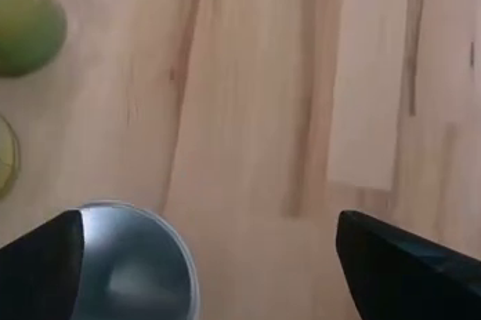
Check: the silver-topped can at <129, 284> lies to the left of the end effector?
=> yep
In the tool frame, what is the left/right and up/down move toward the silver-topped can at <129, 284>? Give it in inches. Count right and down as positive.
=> -1.1, 1.8
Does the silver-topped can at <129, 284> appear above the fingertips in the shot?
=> nope
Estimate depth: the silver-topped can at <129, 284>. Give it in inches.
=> 6.3
